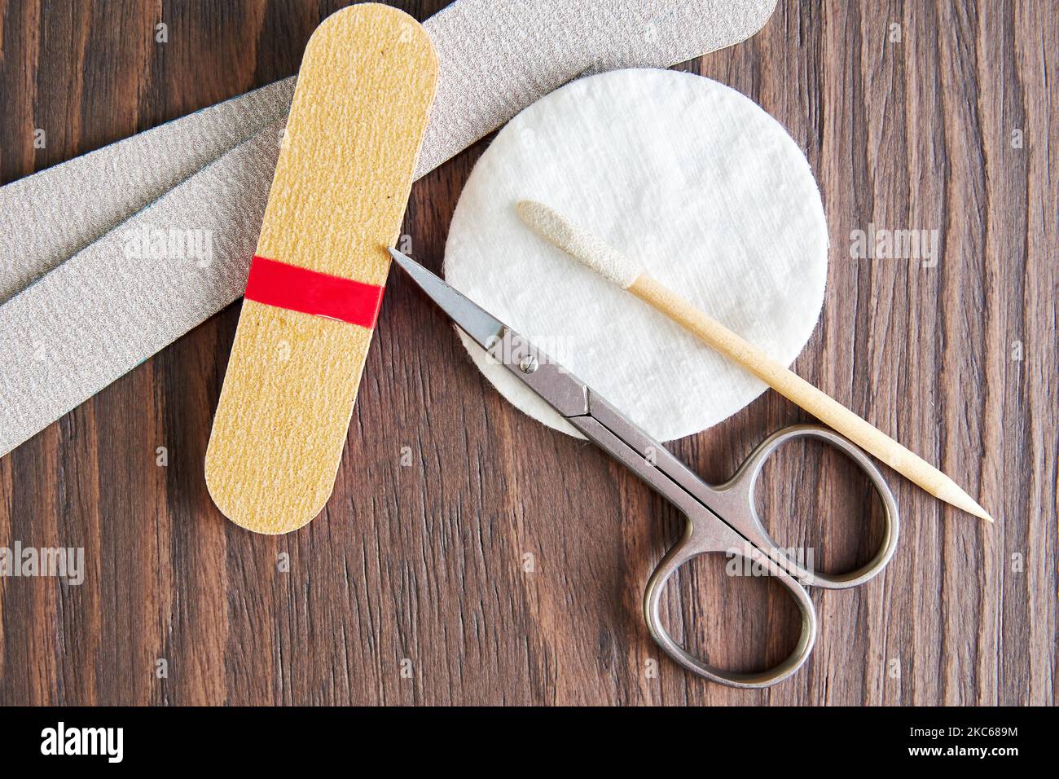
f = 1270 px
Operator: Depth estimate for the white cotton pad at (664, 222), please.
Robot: 0.195 meters
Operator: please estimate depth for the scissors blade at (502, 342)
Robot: 0.188 meters
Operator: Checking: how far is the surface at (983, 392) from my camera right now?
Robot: 0.200 meters
